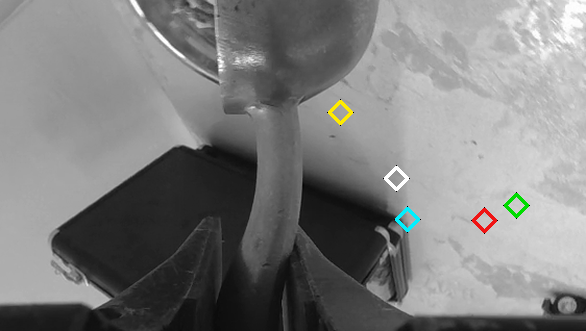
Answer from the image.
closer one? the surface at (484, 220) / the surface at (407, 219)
the surface at (484, 220)
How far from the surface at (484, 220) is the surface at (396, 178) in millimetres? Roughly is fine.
82 millimeters
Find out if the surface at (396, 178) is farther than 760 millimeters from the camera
no
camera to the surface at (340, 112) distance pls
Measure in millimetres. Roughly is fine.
386 millimeters
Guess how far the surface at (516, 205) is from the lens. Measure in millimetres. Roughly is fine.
363 millimeters
